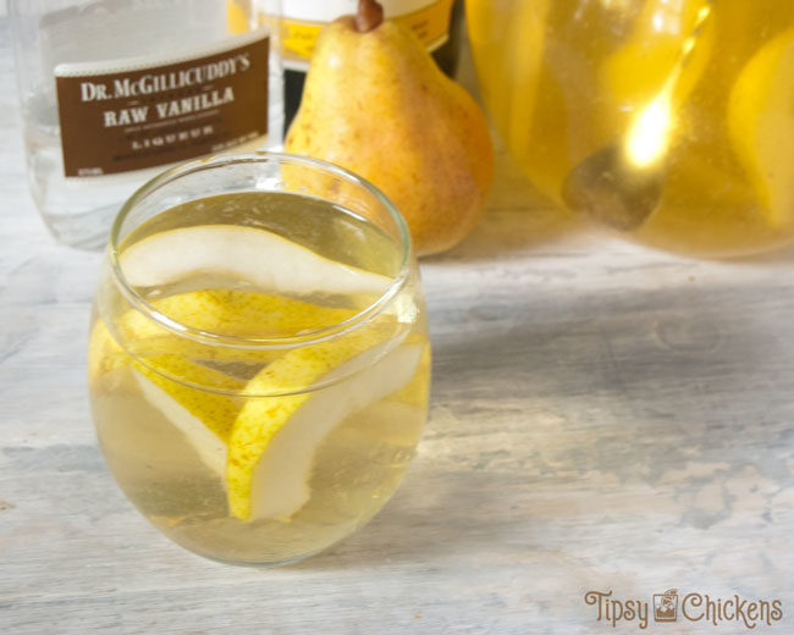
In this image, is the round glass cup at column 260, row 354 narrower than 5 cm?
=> No.
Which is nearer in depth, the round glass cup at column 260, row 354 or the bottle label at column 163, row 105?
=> The round glass cup.
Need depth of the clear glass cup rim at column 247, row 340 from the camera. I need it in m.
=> 0.396 m.
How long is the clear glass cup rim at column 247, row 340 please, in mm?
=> 76 mm.
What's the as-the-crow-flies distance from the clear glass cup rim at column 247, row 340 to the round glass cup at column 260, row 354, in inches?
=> 0.3 in.
